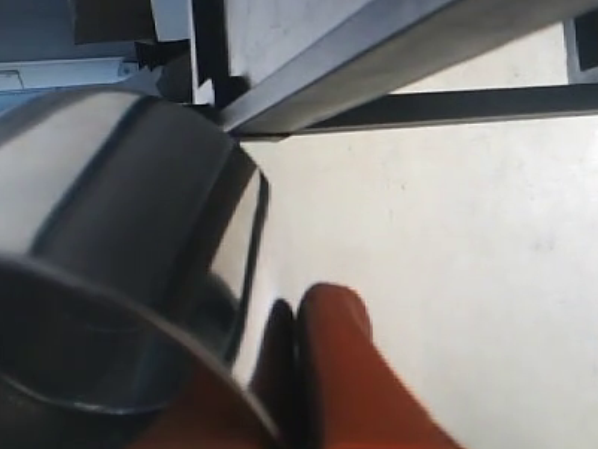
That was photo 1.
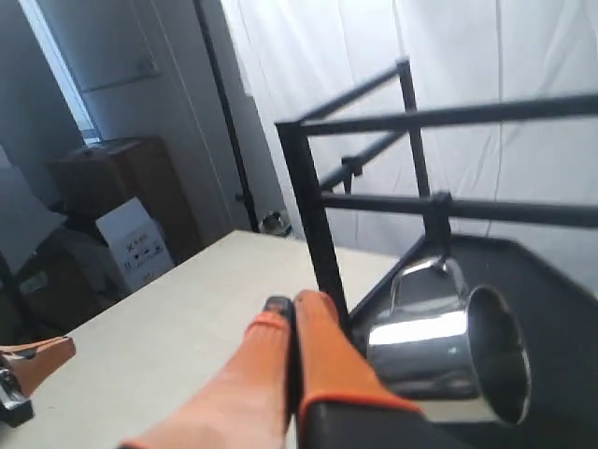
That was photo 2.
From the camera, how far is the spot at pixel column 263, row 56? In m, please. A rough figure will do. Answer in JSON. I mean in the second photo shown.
{"result_m": 1.04}
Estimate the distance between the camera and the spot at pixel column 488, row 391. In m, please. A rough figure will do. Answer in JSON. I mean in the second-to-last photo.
{"result_m": 0.43}
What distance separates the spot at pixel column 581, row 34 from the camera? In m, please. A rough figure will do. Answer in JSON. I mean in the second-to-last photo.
{"result_m": 0.29}
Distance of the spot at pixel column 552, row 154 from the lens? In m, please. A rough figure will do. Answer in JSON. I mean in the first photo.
{"result_m": 0.34}
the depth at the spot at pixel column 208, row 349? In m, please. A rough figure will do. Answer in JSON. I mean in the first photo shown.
{"result_m": 0.09}
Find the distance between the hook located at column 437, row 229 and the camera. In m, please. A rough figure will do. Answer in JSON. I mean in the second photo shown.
{"result_m": 0.31}
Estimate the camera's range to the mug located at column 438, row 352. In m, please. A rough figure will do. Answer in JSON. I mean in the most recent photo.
{"result_m": 0.29}
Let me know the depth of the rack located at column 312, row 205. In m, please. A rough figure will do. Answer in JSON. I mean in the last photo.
{"result_m": 0.37}
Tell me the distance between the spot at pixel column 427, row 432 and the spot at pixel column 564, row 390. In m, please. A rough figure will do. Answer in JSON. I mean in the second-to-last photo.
{"result_m": 0.31}
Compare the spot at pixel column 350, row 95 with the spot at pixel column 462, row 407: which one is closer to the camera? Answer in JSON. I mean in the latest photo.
{"result": "spot at pixel column 462, row 407"}
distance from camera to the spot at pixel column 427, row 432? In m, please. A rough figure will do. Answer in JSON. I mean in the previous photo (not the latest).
{"result_m": 0.08}
